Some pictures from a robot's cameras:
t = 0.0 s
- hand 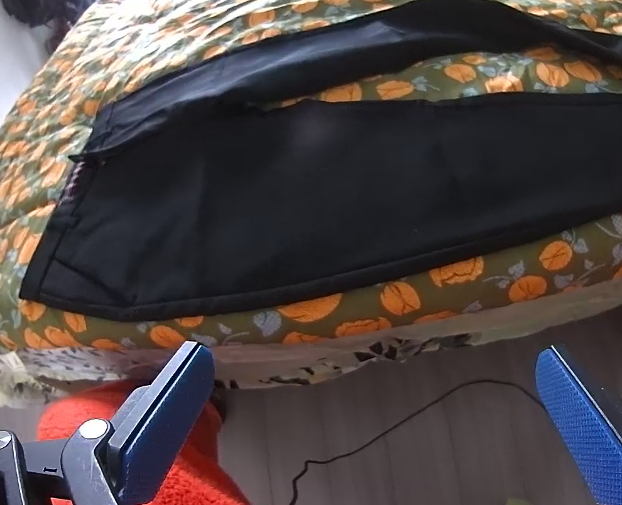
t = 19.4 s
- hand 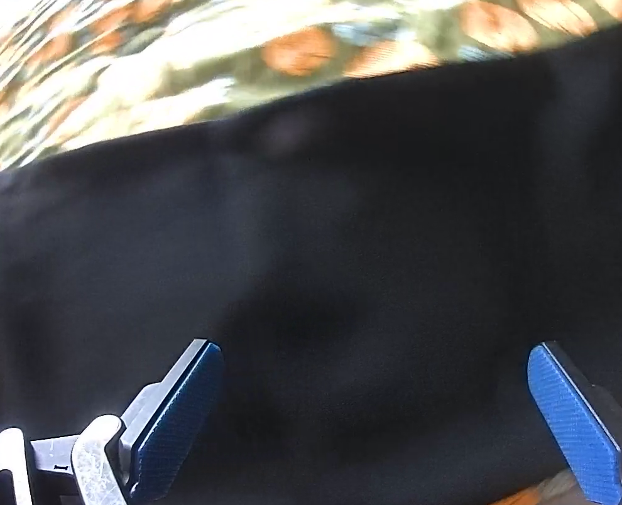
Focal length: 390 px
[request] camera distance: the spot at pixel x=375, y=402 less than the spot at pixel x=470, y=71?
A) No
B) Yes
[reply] B
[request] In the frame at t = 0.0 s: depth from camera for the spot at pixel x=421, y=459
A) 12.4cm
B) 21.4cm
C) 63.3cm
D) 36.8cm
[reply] C
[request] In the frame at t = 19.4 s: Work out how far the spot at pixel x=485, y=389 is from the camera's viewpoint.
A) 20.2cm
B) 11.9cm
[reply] B
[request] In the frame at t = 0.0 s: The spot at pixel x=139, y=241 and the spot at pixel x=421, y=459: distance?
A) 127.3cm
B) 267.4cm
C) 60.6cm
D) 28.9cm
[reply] C
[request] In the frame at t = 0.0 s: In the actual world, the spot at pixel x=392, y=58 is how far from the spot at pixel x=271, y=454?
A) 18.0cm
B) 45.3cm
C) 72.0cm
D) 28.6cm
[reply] C
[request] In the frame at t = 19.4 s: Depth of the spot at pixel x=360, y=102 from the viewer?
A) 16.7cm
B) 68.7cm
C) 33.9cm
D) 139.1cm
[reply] A
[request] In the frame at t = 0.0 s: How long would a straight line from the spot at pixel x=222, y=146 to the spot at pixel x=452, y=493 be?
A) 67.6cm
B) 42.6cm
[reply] A
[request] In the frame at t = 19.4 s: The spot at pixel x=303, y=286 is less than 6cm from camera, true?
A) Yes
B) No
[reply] B
